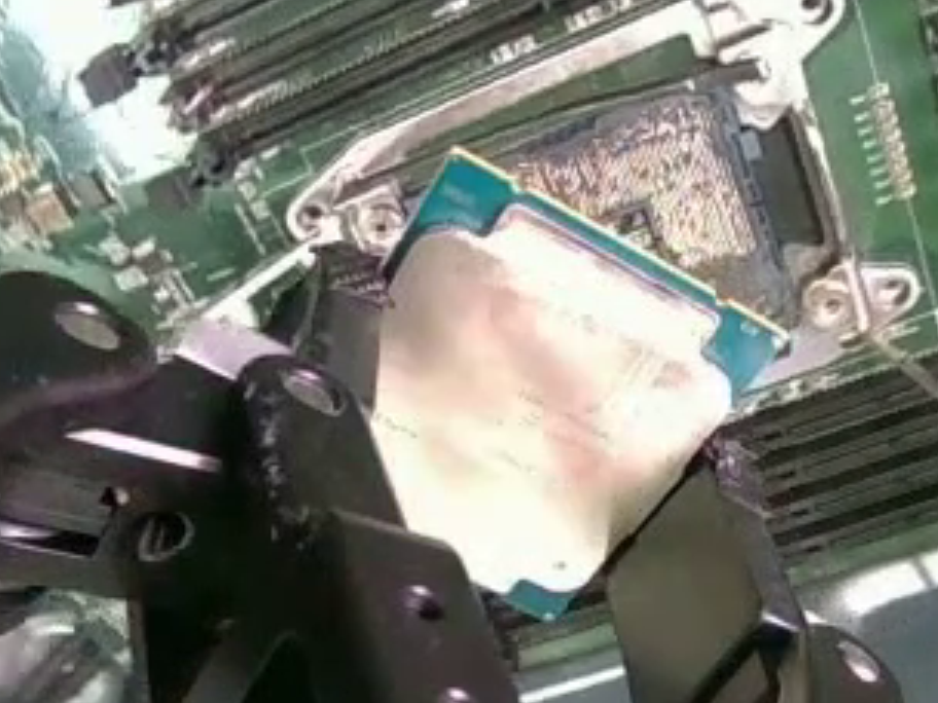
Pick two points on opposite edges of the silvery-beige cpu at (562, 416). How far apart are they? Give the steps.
True span ≈ 4.1 cm
Endpoints: (382, 311), (670, 479)
Span in pixels = sqrt((670 - 382)^2 + (479 - 311)^2) = 333 px
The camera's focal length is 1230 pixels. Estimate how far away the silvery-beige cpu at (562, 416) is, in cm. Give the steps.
Depth = focal length * true span / span in pixels = 1230 * 4.1 / 333 = 15.1 cm
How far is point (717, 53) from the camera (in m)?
0.202
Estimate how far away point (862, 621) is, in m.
0.260
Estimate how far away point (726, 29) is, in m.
0.202
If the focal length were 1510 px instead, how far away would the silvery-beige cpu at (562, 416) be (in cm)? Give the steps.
Depth = focal length * true span / span in pixels = 1510 * 4.1 / 333 = 18.6 cm
